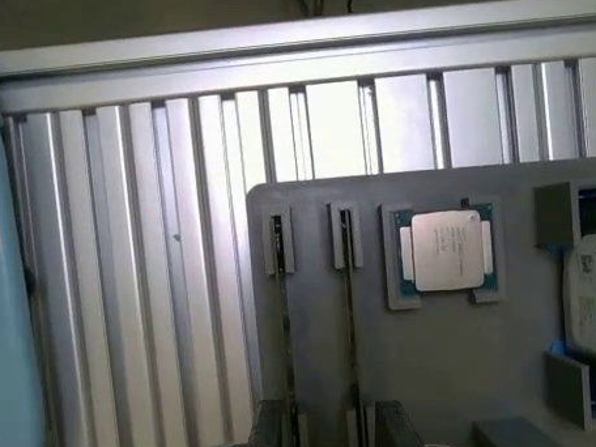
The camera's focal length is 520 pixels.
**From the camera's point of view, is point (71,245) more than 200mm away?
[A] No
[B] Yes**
[B]

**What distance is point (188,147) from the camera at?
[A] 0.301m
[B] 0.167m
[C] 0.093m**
[A]

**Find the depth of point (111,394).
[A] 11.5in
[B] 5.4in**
[A]

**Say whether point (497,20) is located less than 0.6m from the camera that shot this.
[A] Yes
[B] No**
[A]

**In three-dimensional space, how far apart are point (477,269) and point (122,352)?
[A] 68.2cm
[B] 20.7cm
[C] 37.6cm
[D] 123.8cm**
[B]

